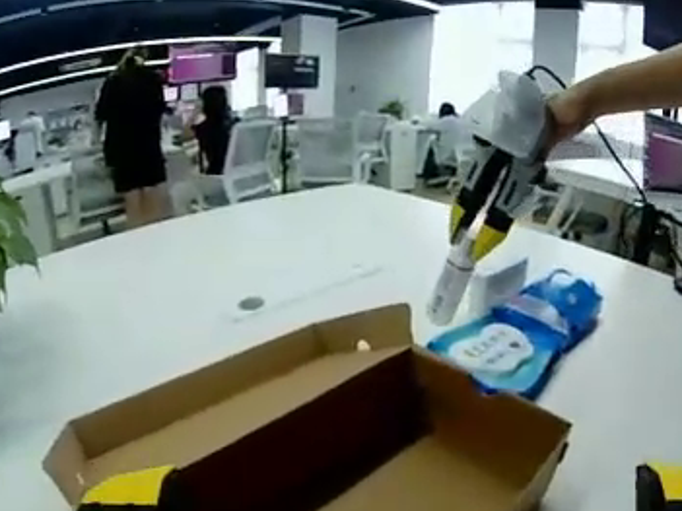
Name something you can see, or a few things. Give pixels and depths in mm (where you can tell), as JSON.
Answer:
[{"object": "small clear bottle", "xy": [449, 290]}, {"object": "brown cardboard shoe box", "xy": [360, 510], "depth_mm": 274}]

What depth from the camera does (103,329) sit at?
539mm

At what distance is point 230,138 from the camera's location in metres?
2.619

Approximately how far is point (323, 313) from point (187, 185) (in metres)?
2.596

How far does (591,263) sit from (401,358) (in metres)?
0.623

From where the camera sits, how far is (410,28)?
5711 millimetres

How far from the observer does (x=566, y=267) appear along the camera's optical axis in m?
0.713

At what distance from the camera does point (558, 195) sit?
87.74 inches

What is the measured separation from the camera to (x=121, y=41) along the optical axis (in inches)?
203.09

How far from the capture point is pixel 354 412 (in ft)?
1.000

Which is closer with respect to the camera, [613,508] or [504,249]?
[613,508]

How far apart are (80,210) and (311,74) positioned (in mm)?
2507

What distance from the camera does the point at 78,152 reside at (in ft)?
8.394

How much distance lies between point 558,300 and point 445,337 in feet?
0.570

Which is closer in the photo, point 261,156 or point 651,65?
point 651,65

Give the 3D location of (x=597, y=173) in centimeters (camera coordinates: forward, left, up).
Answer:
(201.8, -145.9, 51.1)

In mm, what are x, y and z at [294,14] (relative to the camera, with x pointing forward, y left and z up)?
(5900, 916, 3934)

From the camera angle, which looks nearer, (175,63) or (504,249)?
(504,249)
